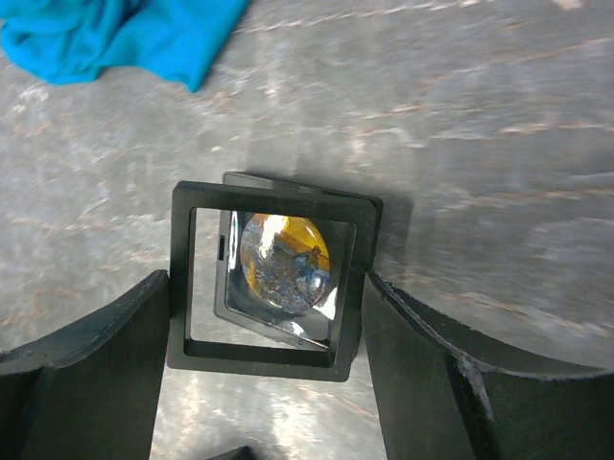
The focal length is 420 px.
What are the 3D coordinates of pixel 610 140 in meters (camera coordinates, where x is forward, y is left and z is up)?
(0.124, -0.085, 0.025)

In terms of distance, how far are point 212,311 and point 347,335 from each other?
0.07m

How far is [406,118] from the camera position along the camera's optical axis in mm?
149

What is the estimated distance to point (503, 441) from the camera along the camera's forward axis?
63 millimetres

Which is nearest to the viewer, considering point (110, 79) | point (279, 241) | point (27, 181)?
point (279, 241)

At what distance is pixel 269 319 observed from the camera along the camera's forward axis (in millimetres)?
173

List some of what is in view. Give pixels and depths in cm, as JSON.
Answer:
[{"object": "brooch", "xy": [285, 262], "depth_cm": 16.0}]

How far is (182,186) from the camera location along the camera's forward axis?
133 mm

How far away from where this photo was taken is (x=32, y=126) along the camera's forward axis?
26.2 centimetres

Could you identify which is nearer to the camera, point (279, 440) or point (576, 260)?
point (576, 260)

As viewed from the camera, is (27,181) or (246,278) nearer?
(246,278)

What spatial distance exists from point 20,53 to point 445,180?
0.24 meters

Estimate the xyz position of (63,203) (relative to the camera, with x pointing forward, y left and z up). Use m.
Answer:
(0.259, 0.160, 0.017)

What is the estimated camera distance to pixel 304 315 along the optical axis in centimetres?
16.5

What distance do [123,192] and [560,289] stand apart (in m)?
0.21

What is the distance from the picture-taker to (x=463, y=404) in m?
0.07

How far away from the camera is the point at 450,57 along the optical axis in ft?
0.46

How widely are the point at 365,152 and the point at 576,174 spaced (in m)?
0.07
